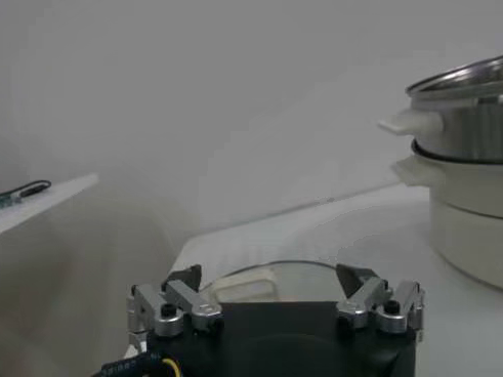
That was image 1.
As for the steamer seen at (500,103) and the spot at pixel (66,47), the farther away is the spot at pixel (66,47).
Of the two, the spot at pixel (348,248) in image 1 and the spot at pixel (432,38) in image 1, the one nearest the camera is the spot at pixel (348,248) in image 1.
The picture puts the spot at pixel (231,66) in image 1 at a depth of 26.8 inches.
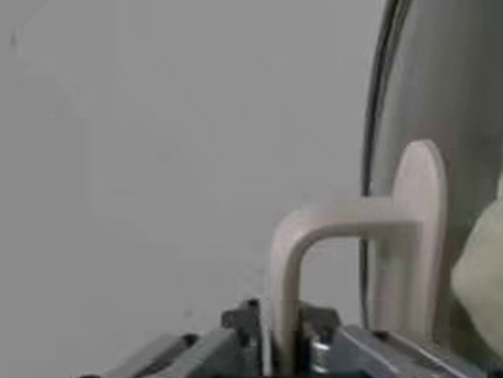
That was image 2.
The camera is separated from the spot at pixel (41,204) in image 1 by 20.3 inches.
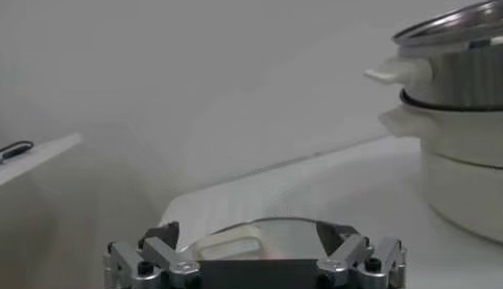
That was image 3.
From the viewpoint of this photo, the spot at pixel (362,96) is 28.1 inches away.
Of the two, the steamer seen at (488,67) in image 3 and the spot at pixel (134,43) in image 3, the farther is the spot at pixel (134,43) in image 3.
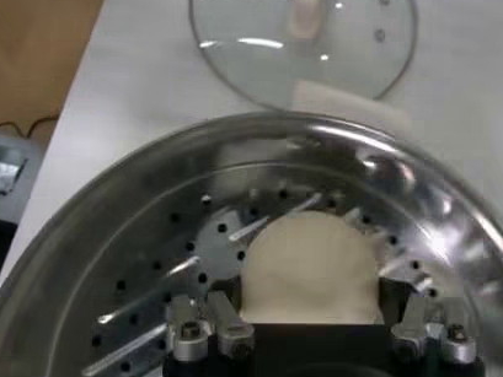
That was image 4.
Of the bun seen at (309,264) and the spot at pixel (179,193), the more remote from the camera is the spot at pixel (179,193).
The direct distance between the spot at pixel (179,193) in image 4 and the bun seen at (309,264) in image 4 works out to 4.4 inches.
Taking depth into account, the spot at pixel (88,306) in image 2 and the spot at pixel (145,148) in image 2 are 5.4 inches apart.
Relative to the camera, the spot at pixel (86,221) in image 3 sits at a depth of 31.9 inches.
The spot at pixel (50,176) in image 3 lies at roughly 30.6 inches from the camera.
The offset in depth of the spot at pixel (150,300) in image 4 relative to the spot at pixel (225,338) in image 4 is 4.8 inches.
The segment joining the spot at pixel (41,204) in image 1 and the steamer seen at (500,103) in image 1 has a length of 23.1 inches.
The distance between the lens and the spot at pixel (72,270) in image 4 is 9.6 inches.
